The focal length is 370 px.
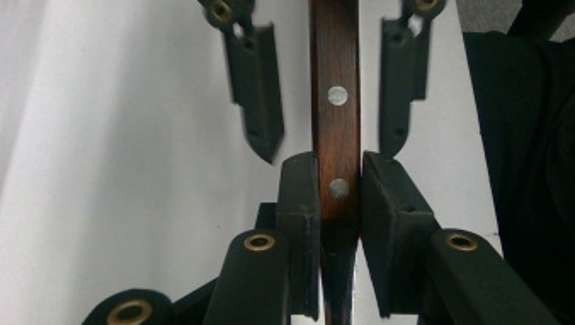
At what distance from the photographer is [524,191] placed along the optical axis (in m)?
0.26

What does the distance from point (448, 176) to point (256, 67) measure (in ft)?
0.39

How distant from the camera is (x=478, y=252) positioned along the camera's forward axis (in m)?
0.06

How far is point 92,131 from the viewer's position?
18.9 centimetres

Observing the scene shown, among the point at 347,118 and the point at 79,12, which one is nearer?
the point at 347,118

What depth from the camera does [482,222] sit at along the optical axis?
17.1 cm

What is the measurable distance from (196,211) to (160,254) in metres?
0.02

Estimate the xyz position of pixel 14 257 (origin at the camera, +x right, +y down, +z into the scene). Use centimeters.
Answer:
(-12.2, 4.3, 17.0)

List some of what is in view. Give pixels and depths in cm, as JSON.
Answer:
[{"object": "wooden-handled knife", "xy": [335, 94], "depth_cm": 9.4}]

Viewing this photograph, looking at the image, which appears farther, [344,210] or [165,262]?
[165,262]

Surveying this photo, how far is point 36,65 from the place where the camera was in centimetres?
20.1

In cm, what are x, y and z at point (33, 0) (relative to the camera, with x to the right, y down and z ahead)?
(-14.4, -9.2, 21.4)

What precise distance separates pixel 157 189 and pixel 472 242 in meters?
0.15

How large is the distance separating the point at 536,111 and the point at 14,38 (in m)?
0.35

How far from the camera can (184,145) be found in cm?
18.6

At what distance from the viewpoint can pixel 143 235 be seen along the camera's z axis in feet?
0.57

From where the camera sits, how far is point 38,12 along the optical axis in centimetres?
21.1

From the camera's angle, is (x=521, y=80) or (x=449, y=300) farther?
(x=521, y=80)
